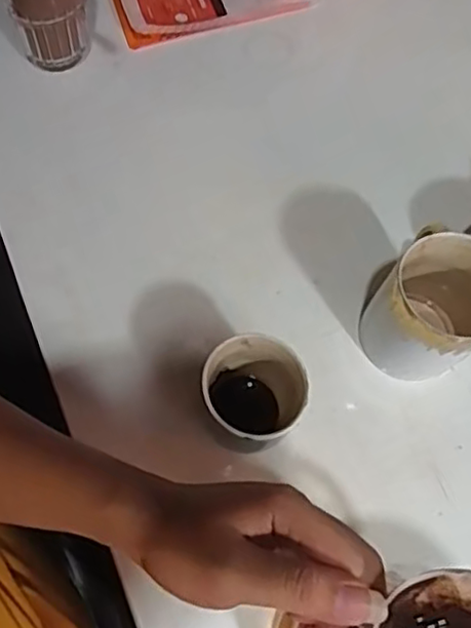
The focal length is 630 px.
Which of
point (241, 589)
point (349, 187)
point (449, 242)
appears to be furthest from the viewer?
point (349, 187)

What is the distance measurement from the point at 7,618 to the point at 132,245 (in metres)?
0.30

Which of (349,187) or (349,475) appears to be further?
(349,187)

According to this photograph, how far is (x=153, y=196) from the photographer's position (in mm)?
562

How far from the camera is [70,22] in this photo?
523mm

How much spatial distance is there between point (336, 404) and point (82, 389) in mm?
188

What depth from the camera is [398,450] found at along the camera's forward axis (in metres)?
0.48

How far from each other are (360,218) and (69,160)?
265mm

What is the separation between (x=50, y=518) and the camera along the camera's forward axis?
0.35m

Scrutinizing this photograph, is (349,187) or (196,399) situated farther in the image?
(349,187)

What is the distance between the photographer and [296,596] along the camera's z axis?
28.4 cm

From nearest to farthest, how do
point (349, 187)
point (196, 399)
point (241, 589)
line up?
1. point (241, 589)
2. point (196, 399)
3. point (349, 187)

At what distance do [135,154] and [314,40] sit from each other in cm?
22.1

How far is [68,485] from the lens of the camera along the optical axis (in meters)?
0.33

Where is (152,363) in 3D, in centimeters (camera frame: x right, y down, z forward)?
(-6.5, 3.7, 48.4)

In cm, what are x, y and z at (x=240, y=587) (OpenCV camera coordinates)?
(0.0, 11.8, 28.9)

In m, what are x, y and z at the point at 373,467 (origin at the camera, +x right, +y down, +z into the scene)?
(0.092, 0.105, 0.473)

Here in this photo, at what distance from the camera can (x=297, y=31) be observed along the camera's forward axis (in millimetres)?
635

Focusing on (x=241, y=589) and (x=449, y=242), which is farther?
(x=449, y=242)

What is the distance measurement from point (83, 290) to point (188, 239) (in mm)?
98

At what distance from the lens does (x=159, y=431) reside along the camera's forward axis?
0.47 meters

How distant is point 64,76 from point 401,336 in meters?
0.39

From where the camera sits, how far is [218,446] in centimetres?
46.0
